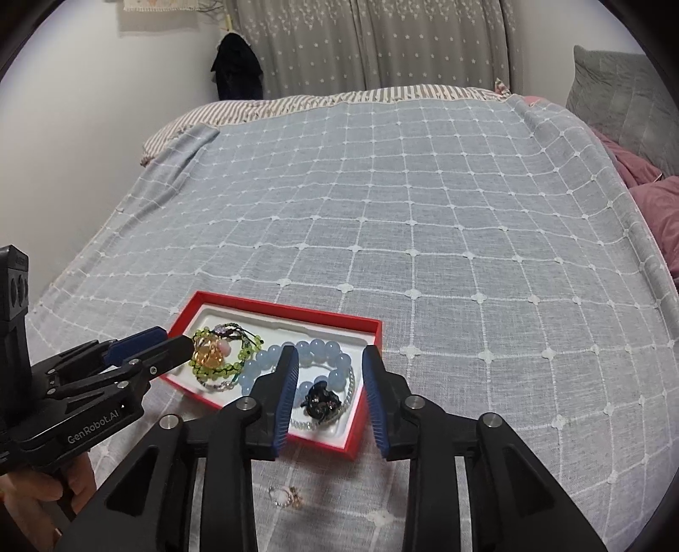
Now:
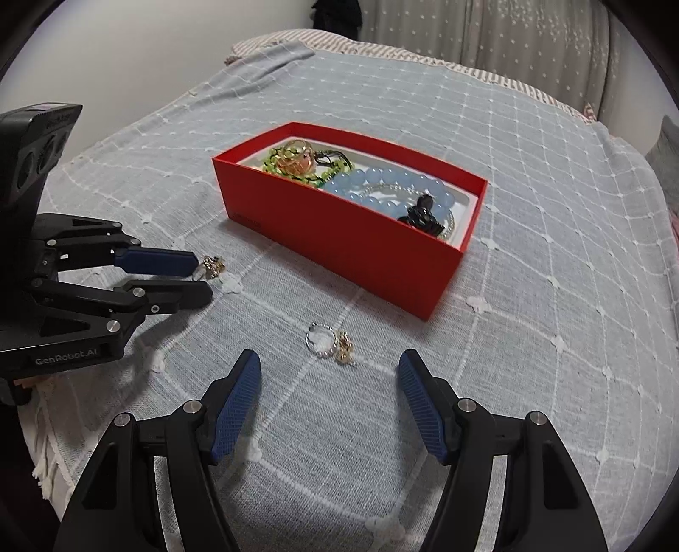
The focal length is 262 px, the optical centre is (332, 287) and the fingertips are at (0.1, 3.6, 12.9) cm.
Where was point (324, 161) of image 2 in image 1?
[235, 337]
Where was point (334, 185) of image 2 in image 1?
[245, 378]
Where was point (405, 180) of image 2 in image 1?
[305, 349]
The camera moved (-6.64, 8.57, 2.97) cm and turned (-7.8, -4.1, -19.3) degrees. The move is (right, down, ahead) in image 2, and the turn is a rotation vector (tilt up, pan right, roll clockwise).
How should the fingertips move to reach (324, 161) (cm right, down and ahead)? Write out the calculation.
In image 1: (235, 337)
Lens distortion: too large to triangulate
Depth ≈ 18.9 cm
Right of the camera ≈ -0.6 cm
Down from the camera ≈ -10.0 cm
From the fingertips = (right, down, depth) - fingertips = (-0.6, -10.0, 18.9) - (0.1, 3.6, 12.9) = (-0.7, -13.6, 6.0) cm
Between the fingers? no
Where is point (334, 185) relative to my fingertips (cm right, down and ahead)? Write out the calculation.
In image 1: (245, 378)
Lens distortion: too large to triangulate
Depth ≈ 15.9 cm
Right of the camera ≈ 0.1 cm
Down from the camera ≈ -6.6 cm
From the fingertips = (right, down, depth) - fingertips = (0.1, -6.6, 15.9) - (0.1, 3.6, 12.9) = (0.0, -10.2, 3.0) cm
Between the fingers? no
